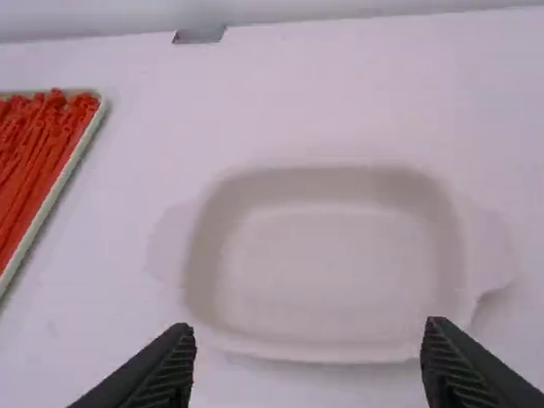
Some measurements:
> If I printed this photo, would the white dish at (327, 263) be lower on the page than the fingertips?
no
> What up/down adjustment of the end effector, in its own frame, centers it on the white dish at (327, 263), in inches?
4.1 inches down
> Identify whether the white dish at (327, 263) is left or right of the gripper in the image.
right
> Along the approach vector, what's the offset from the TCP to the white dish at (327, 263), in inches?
6.9 inches
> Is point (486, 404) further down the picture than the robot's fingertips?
yes
